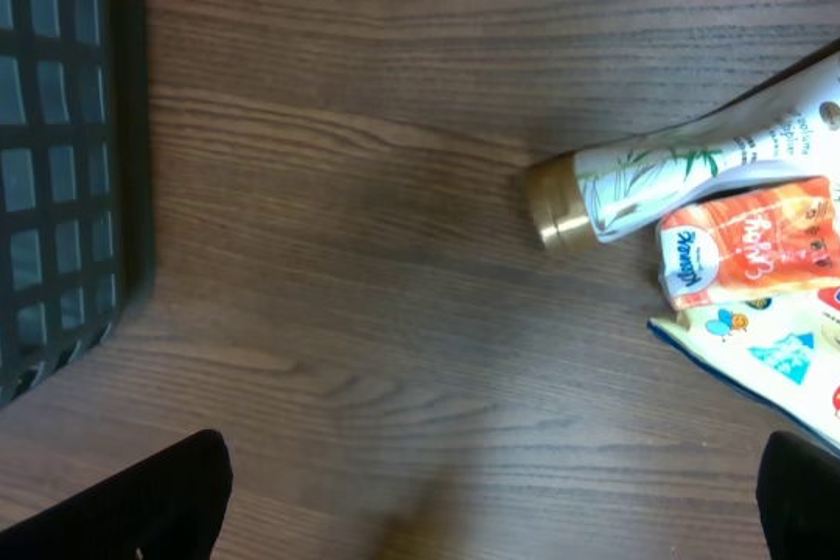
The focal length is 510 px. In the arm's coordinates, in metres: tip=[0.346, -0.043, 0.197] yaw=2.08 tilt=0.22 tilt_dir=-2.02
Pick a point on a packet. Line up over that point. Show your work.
Packet: pixel (752, 246)
Spot straight below the gripper: (529, 243)
Error right in the image ≈ 0.104 m
Error up in the image ≈ 0.010 m
Image right, in the arm's axes = (cos(yaw), sin(yaw)) = (cos(2.08), sin(2.08)) = (-0.487, 0.873)
Image up, in the arm's axes = (-sin(yaw), cos(yaw)) = (-0.873, -0.487)
Move = error right × image right + error up × image up = 0.104 × (-0.487, 0.873) + 0.010 × (-0.873, -0.487) = (-0.059, 0.086) m
Target = tip + move = (0.346, -0.043) + (-0.059, 0.086) = (0.287, 0.043) m
Length of the move = √((-0.059)² + 0.086²) = 0.104 m
Lined up before moving (within 0.02 m)? 0.104 ≥ 0.02, so no
